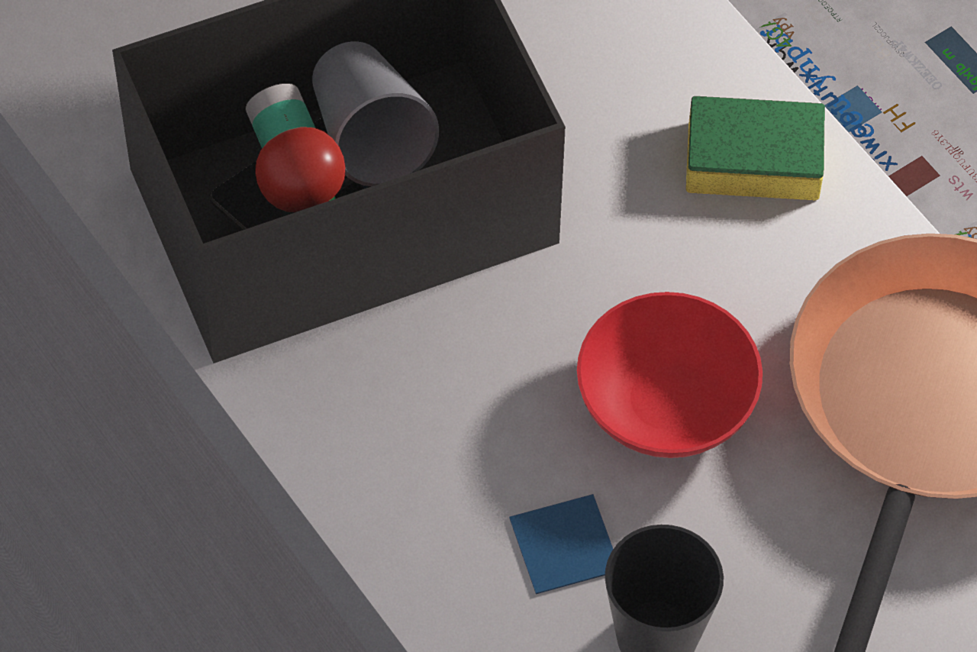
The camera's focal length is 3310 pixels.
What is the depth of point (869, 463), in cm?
259.7
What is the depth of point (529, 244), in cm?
268.6
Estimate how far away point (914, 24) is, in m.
3.90
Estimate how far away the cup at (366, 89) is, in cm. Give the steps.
True span ≈ 11.8 cm
Endpoints: (346, 42), (403, 175)
Span in pixels = √((403 - 346)² + (175 - 42)²) = 145 px
Distance = focal length · true span / span in pixels = 3310 · 11.8 / 145 = 269.4 cm
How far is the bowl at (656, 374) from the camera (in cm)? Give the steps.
True span ≈ 14.5 cm
Endpoints: (577, 374), (762, 374)
Span in pixels = 762 - 577 = 185 px
Distance = focal length · true span / span in pixels = 3310 · 14.5 / 185 = 259.4 cm
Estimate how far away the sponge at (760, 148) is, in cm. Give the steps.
True span ≈ 11.1 cm
Endpoints: (688, 144), (823, 152)
Span in pixels = √((823 - 688)² + (152 - 144)²) = 135 px
Distance = focal length · true span / span in pixels = 3310 · 11.1 / 135 = 272.2 cm
